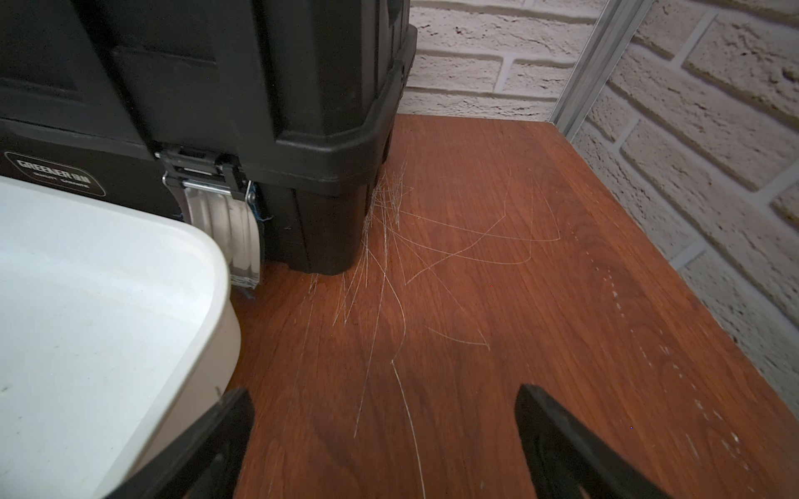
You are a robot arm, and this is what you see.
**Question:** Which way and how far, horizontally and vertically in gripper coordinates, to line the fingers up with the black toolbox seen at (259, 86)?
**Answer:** Left 1.9in, then up 3.6in.

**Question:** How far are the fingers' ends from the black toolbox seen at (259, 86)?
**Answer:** About 4.6in.

